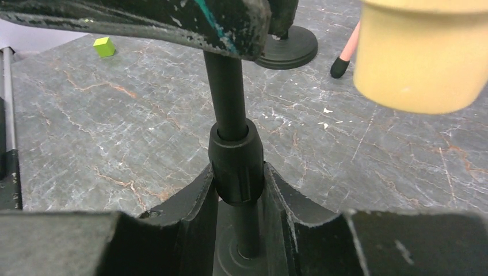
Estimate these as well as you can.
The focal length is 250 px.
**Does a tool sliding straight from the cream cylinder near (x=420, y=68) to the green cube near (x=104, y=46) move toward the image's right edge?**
no

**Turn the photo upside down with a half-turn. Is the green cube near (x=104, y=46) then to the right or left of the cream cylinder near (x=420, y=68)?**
right

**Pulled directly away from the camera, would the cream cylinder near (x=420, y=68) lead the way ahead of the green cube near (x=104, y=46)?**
no

